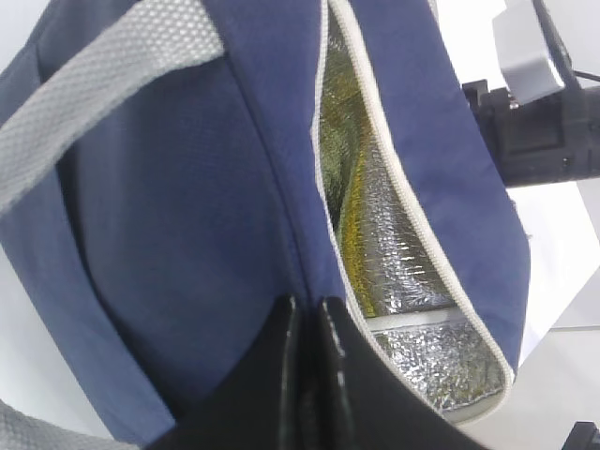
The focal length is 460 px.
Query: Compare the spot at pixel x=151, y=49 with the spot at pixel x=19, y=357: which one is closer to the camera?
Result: spot at pixel x=151, y=49
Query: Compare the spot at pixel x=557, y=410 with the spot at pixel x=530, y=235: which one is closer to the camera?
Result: spot at pixel x=530, y=235
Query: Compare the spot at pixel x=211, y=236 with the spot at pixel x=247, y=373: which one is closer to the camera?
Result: spot at pixel x=247, y=373
